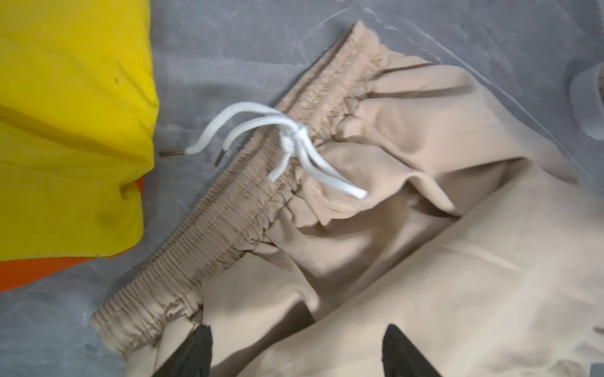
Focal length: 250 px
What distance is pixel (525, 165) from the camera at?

Roughly 19.0 centimetres from the viewpoint.

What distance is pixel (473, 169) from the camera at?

Roughly 19.9 centimetres from the viewpoint.

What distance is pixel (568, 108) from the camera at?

Roughly 32.7 centimetres from the viewpoint.

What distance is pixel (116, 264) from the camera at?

Roughly 15.7 centimetres from the viewpoint.

